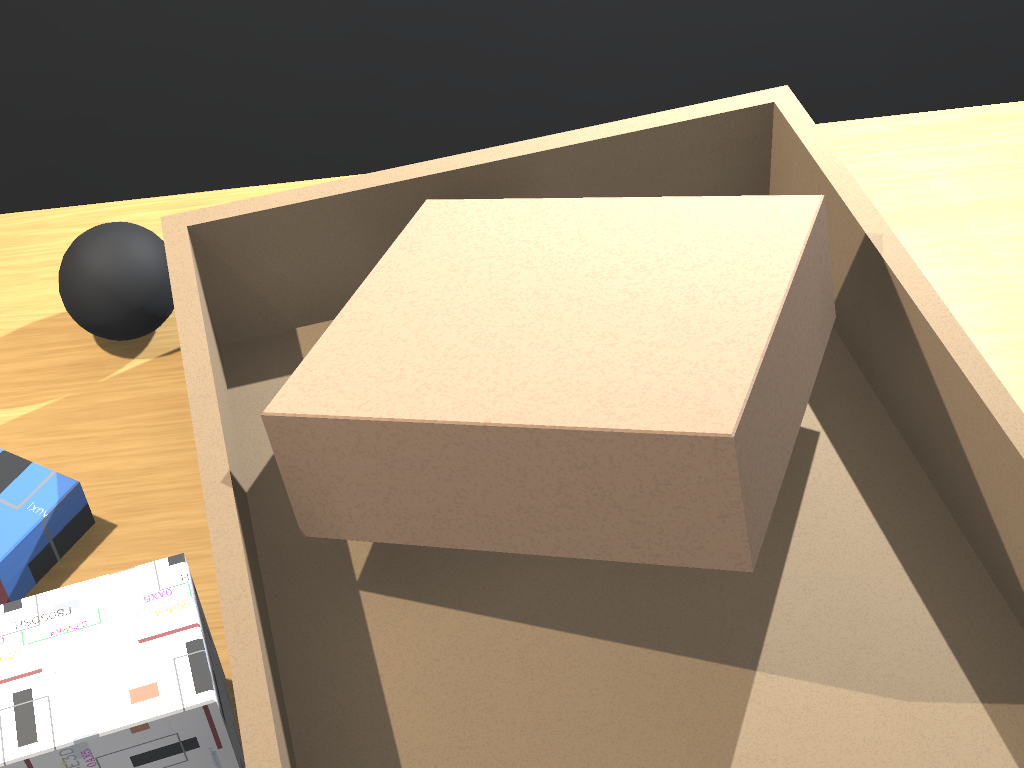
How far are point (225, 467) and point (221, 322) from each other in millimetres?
166

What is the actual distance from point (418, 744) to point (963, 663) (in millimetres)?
206

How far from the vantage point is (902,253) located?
0.65 m

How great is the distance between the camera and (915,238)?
2.541 feet

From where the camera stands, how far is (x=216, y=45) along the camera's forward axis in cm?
105.6

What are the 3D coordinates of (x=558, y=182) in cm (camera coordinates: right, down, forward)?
(2.2, -9.5, 73.7)

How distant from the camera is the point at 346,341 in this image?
61.9cm

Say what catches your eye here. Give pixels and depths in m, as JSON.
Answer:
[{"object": "box", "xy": [566, 380], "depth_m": 0.565}]

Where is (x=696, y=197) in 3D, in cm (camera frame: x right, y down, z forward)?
(7.8, -7.9, 66.3)

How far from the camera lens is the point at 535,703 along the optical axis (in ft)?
1.93

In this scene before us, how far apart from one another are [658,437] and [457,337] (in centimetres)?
11.0

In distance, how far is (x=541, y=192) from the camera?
0.74 metres

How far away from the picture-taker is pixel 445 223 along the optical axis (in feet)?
2.26

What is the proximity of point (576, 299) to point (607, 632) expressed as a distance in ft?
0.43

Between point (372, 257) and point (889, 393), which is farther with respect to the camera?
point (372, 257)

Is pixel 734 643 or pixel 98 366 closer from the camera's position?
pixel 734 643

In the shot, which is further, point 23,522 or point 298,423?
point 23,522

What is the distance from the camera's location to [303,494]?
0.60 meters
